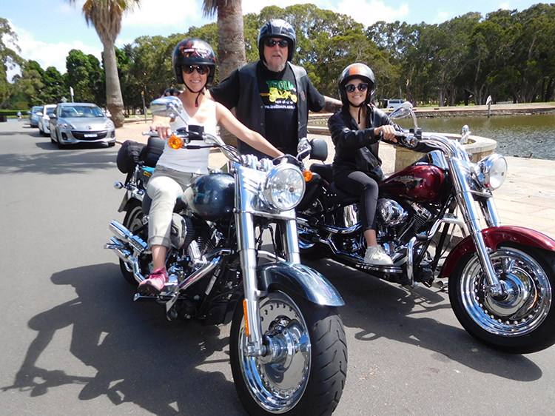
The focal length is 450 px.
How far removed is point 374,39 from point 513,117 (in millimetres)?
38575

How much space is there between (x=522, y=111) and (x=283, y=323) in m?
47.8

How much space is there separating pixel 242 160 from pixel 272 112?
74.5 inches

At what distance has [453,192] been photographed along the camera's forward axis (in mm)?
3521

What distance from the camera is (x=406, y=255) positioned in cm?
358

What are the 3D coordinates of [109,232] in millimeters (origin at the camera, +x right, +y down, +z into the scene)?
(-2238, 329, 5941)

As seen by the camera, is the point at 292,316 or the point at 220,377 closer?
the point at 292,316

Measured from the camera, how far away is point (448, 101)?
2936 inches

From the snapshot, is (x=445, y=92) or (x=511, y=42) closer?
(x=511, y=42)

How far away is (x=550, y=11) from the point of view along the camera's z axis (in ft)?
193

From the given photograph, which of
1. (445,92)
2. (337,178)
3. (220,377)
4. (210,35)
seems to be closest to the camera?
(220,377)

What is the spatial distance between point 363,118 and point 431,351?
2196mm

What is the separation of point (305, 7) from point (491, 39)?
2563 cm

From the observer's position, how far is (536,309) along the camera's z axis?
3.00 m

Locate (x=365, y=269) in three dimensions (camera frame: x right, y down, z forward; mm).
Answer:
(763, 531, 3891)

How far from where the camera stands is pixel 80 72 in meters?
64.6

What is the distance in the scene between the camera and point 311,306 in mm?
2166

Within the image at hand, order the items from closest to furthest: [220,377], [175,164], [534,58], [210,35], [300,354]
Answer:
[300,354] → [220,377] → [175,164] → [210,35] → [534,58]

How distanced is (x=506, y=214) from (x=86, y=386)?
17.9ft

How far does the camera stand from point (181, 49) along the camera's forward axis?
9.82 feet

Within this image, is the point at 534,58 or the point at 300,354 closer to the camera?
the point at 300,354

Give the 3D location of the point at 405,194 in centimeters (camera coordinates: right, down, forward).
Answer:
(108, -12, 377)

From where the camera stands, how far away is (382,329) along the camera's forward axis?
3500 millimetres
